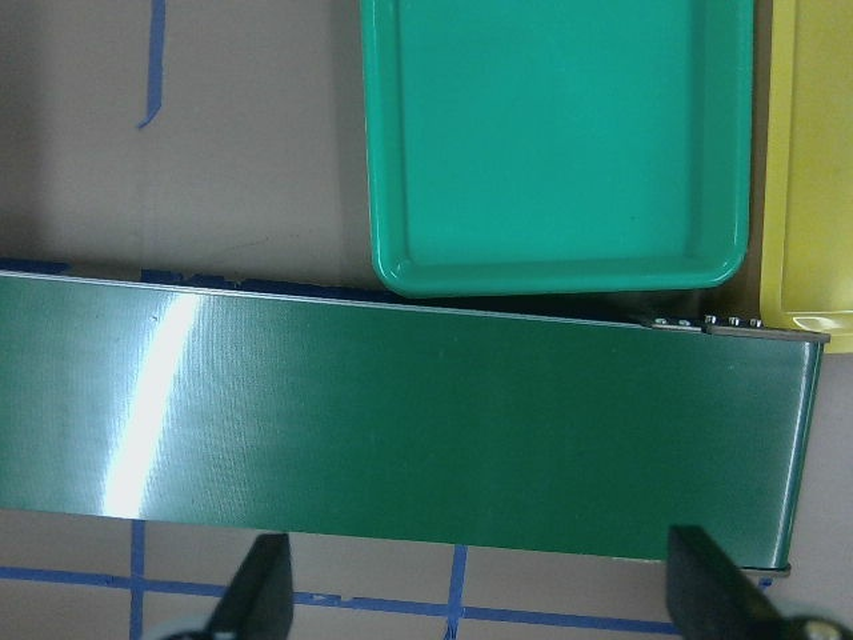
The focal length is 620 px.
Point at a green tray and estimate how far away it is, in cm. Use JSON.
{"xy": [557, 143], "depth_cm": 42.7}
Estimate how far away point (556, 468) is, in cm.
39.3
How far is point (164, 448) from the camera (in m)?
0.392
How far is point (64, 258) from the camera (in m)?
0.444
